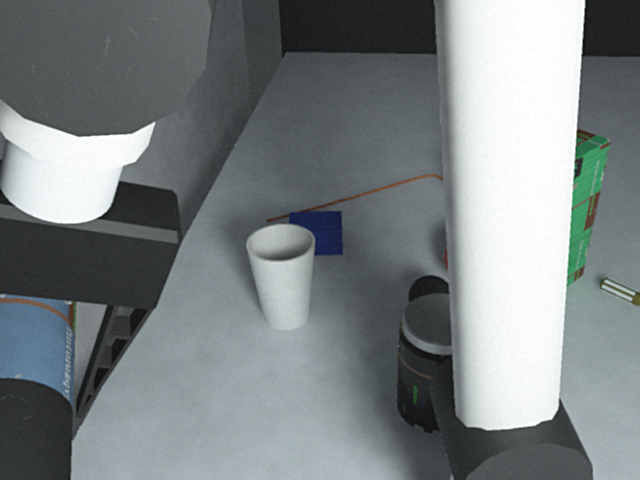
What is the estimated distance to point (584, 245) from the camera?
3.073ft

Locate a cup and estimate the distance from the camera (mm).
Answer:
(284, 276), 843 mm

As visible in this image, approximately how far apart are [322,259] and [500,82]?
70.5 cm

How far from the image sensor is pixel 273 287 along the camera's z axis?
0.86m

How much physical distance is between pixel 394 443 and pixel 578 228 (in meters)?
0.37

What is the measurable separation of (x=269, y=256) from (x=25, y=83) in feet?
2.14

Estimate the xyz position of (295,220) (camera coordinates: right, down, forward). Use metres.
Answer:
(-0.036, -0.028, 1.039)

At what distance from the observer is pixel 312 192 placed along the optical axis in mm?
1191

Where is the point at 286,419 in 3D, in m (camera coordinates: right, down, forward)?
(-0.037, 0.196, 0.778)

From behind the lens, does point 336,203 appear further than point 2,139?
Yes

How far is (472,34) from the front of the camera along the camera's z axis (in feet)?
1.08

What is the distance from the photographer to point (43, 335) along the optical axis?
488 mm

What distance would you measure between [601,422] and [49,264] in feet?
2.02

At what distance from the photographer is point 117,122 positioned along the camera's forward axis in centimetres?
27.5

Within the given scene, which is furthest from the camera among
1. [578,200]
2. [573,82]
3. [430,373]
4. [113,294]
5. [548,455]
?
[578,200]

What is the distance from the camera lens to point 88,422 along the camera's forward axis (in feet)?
2.57

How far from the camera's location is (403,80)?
159.8 cm

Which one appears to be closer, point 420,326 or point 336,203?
point 420,326
